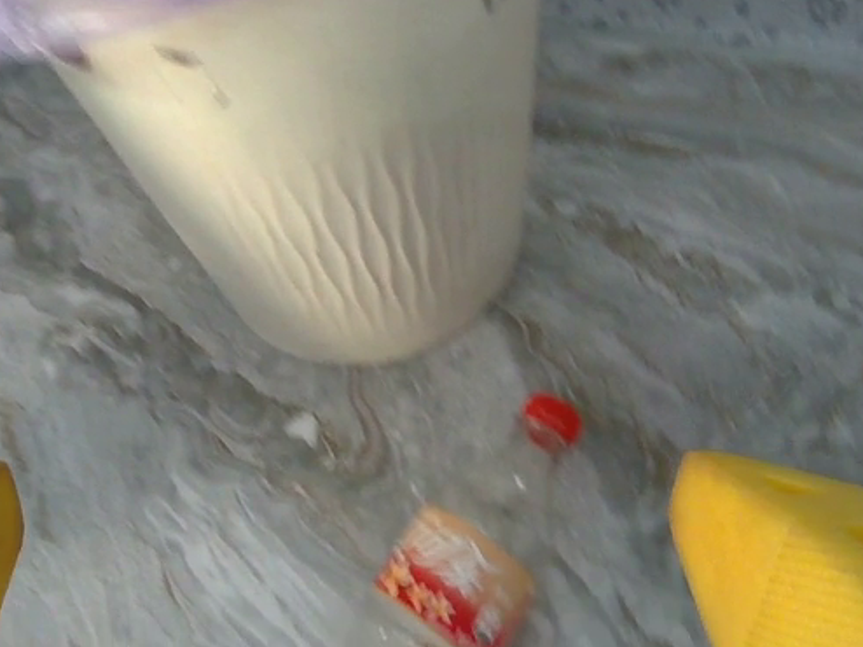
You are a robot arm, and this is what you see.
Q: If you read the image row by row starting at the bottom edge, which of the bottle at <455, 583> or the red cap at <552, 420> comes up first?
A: the bottle
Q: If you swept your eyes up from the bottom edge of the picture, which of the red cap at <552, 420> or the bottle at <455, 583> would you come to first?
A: the bottle
